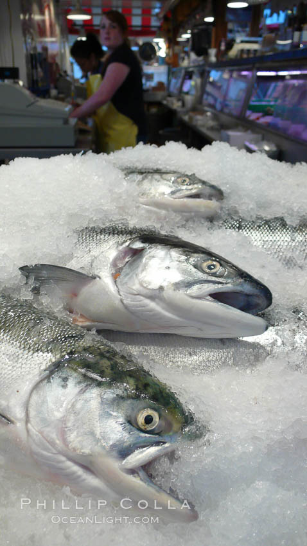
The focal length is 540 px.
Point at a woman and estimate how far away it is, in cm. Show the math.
Location: (117, 90)
Opposite edges: (114, 10), (117, 149)
Size in pixels = √((117 - 114)² + (149 - 10)²) = 139 px
Actual size ≈ 90.0 cm
Depth = focal length · actual size / size in pixels = 540 · 90.0 / 139 = 349.6 cm
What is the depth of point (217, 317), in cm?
111.9
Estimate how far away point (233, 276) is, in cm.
115.3
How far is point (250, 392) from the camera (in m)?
1.132
